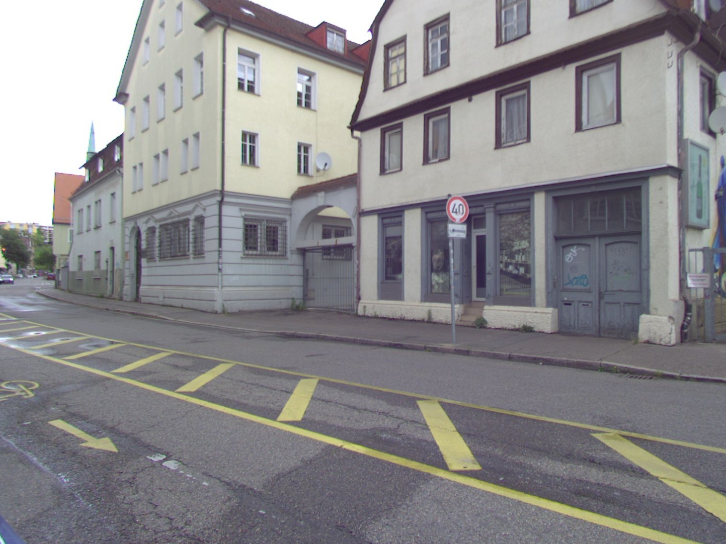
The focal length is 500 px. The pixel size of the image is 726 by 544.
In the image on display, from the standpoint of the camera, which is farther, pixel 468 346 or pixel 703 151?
pixel 703 151

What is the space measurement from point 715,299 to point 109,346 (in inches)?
508

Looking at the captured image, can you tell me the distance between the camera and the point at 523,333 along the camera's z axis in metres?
12.2

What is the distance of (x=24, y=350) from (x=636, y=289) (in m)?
12.9

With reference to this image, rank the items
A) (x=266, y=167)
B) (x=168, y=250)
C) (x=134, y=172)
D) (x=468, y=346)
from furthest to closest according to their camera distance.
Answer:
(x=134, y=172)
(x=168, y=250)
(x=266, y=167)
(x=468, y=346)

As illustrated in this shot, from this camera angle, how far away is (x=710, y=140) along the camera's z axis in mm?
11779

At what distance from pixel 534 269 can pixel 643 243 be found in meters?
2.59

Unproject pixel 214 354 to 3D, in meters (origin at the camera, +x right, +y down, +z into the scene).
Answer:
(-2.86, 1.55, 9.81)

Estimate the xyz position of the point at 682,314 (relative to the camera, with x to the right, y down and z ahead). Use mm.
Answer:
(6705, 864, 10246)

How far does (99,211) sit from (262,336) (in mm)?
24708

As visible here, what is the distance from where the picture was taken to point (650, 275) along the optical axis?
10522 millimetres

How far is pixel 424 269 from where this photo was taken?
15.4 meters

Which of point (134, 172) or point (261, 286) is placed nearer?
point (261, 286)

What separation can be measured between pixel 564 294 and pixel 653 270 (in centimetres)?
221

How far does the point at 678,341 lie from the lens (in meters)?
9.95

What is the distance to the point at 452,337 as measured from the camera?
1189 cm

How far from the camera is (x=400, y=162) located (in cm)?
1658

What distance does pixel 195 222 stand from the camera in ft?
67.8

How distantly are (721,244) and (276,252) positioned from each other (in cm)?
1521

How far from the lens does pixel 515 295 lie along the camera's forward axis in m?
13.2

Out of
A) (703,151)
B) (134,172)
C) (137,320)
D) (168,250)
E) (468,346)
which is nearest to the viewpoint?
(468,346)

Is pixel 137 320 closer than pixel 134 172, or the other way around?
pixel 137 320

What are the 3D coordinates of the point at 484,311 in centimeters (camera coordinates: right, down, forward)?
(343, 109, 1402)
